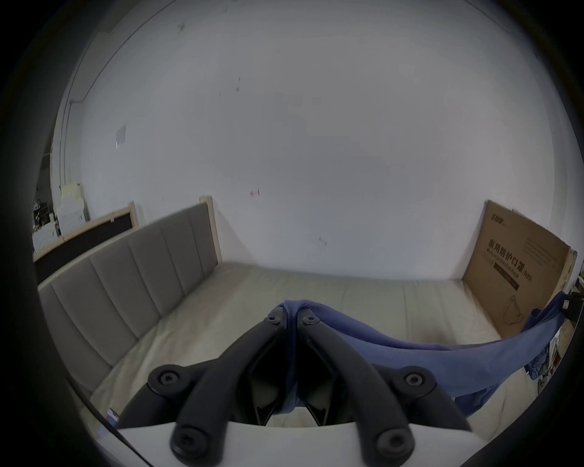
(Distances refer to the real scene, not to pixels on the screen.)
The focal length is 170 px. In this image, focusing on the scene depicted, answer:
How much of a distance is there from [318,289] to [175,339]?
23.97 inches

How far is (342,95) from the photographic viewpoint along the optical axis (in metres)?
0.551

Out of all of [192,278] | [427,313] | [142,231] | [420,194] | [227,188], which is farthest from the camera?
[227,188]

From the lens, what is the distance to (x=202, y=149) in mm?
764

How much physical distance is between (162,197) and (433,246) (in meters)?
1.652

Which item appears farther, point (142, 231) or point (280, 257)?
point (280, 257)

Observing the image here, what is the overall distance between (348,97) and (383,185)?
0.409 meters

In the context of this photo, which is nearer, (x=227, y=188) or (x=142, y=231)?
(x=142, y=231)

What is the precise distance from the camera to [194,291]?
696 mm

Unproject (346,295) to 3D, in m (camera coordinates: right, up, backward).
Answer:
(0.235, -0.264, -0.692)

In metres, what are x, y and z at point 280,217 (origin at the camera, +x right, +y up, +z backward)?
(-0.058, 0.078, -0.817)

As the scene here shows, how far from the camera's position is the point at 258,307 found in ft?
2.062

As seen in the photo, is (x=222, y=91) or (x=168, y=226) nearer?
(x=168, y=226)

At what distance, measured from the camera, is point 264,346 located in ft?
0.219

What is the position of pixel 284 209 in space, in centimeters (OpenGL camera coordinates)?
(-3.7, 11.8, -79.7)

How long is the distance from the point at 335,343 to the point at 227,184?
34.36 inches

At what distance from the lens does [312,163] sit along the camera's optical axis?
69.5 centimetres

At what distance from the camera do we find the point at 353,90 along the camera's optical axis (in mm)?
530

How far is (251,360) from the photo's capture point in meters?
0.056

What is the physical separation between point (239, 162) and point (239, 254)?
50.1 centimetres

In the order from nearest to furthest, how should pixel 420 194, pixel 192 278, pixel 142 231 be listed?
pixel 142 231, pixel 420 194, pixel 192 278

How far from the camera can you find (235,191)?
815mm

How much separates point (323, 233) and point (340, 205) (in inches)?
6.13
